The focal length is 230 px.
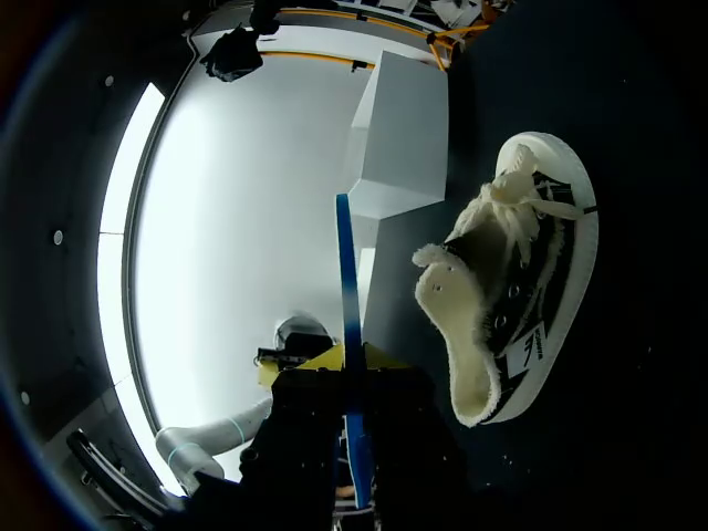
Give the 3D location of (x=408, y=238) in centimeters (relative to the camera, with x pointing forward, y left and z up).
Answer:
(48.1, -11.2, 5.1)

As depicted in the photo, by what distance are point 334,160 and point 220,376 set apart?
1882mm

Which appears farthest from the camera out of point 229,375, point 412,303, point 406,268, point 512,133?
point 229,375

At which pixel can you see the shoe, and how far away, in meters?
(516,298), 0.108 meters

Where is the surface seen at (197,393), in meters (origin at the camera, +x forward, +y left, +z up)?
(1.474, 1.392, -1.152)

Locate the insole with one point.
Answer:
(350,277)

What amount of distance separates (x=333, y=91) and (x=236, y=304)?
172.8 centimetres

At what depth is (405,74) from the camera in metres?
0.314

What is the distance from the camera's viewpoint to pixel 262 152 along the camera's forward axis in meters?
1.418

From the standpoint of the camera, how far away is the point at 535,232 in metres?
0.108

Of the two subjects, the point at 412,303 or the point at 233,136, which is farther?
the point at 233,136

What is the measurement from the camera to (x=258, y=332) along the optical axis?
60.92 inches

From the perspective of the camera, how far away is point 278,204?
4.867ft

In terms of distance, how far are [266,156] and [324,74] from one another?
81.4 cm

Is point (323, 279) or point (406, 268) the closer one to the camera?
point (406, 268)

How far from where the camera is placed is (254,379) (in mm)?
1559

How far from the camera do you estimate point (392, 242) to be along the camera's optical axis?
0.579 meters

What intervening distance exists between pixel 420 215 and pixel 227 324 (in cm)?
161.1

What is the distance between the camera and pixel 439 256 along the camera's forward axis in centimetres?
11.9
